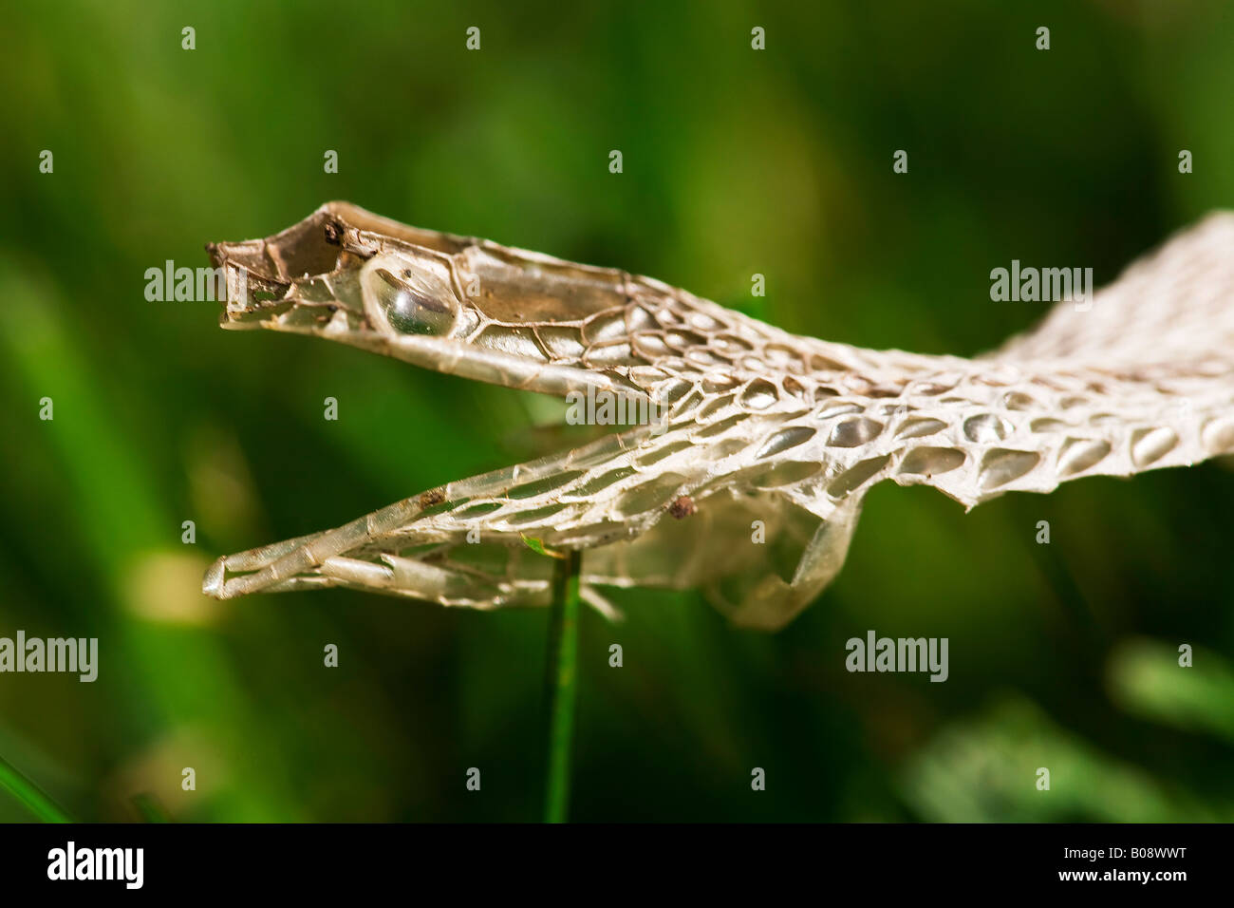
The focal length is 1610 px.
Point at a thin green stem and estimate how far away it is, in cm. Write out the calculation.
Pixel: (562, 685)
Opposite edges: (556, 821), (571, 551)
Apparent size = sqrt((571 - 556)^2 + (821 - 551)^2) = 270 px
True size: about 1.1 cm
Depth = focal length * true size / apparent size = 1610 * 1.1 / 270 = 6.6 cm
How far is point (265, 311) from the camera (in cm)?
5.7
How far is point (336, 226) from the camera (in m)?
0.057
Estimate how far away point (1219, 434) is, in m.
0.062
